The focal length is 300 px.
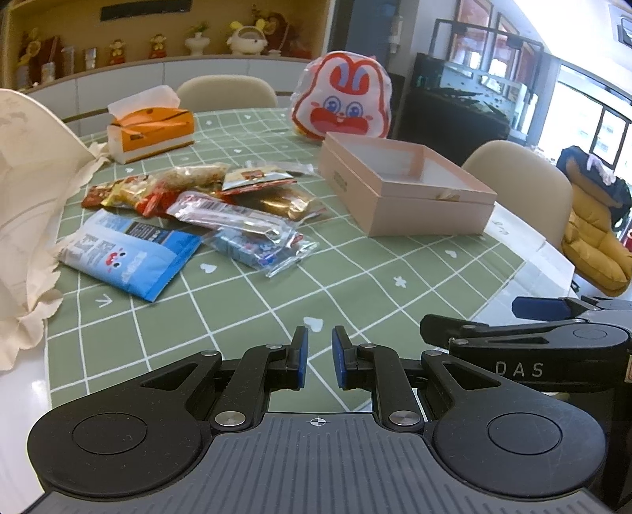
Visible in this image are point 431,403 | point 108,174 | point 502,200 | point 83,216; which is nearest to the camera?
point 431,403

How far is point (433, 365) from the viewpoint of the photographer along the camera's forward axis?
85mm

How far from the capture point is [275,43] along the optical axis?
4.402ft

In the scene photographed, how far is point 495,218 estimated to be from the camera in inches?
17.93

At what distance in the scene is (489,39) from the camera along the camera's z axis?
1922 mm

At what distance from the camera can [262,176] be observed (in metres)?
0.337

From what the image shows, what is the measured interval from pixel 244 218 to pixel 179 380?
0.224 metres

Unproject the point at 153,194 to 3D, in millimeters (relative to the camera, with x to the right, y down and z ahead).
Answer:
(-194, -80, 308)

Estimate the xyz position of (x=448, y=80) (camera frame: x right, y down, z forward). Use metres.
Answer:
(1.093, -1.506, 1.941)

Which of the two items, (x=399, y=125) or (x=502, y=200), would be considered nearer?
(x=502, y=200)

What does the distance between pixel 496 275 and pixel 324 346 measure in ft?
0.790

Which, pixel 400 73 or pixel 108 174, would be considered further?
pixel 400 73

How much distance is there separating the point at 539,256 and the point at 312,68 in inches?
21.83

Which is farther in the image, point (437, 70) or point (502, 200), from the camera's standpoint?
point (437, 70)

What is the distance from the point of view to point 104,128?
3.173ft

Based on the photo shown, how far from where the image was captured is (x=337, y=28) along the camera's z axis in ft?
8.165

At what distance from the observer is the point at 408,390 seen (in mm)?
71

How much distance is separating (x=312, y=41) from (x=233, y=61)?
1.642 ft

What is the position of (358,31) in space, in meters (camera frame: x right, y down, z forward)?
(0.436, -2.389, 2.361)

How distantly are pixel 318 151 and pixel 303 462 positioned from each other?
56.7 cm

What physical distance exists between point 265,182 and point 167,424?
0.307m

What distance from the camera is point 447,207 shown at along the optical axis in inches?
13.29

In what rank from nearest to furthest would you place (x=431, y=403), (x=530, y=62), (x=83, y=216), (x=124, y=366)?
(x=431, y=403)
(x=124, y=366)
(x=83, y=216)
(x=530, y=62)
